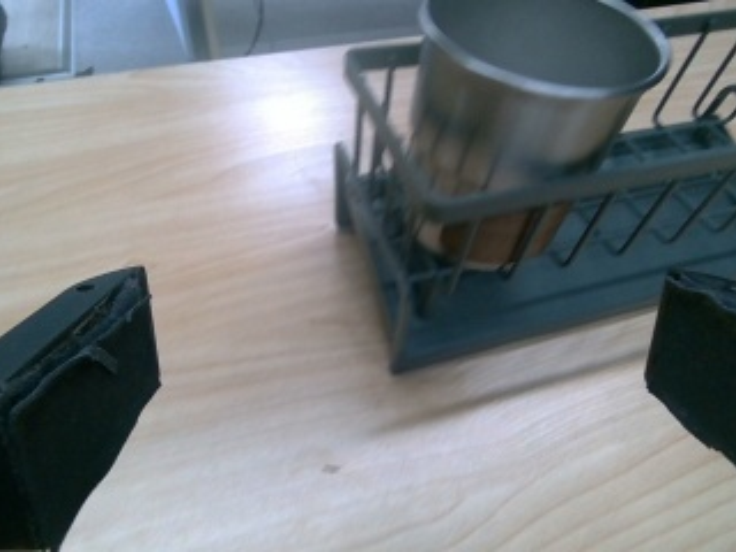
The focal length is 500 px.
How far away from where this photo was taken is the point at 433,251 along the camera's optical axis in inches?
8.11

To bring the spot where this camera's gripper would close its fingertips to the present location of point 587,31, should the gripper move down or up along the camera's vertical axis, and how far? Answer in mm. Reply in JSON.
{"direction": "up", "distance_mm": 93}

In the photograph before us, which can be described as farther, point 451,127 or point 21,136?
point 21,136

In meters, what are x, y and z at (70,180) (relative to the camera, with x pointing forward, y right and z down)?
(0.285, -0.175, -0.056)

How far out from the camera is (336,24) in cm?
174.4

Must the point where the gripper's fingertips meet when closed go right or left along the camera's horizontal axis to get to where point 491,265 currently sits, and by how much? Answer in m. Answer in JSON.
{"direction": "right", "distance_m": 0.043}

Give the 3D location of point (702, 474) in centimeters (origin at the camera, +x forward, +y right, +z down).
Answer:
(20.8, 13.7, 8.1)

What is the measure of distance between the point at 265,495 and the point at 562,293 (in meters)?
0.159

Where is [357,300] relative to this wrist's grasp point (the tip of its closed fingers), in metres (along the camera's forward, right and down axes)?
(0.136, -0.011, 0.010)

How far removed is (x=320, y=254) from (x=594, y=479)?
0.529 feet

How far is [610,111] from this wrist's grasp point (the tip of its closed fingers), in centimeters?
8.6

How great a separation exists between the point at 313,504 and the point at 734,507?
0.545 ft

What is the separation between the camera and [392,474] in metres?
0.198

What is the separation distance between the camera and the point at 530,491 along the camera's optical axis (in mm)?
198

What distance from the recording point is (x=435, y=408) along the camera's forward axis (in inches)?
8.52

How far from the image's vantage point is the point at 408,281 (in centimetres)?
19.4

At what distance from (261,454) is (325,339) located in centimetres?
5.9

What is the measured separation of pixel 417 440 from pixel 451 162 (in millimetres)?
114

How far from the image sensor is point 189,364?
220 millimetres

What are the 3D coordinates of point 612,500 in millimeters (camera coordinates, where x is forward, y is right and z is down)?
(199, 96, 88)

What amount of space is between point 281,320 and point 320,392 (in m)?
0.041

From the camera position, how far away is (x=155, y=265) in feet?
0.827

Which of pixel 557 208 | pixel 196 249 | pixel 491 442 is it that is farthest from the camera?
pixel 196 249

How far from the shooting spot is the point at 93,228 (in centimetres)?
26.4

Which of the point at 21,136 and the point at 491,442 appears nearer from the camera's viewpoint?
the point at 491,442

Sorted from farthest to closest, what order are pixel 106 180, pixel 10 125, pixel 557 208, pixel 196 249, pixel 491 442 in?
pixel 10 125, pixel 106 180, pixel 196 249, pixel 491 442, pixel 557 208

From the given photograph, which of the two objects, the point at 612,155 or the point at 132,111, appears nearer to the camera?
the point at 612,155
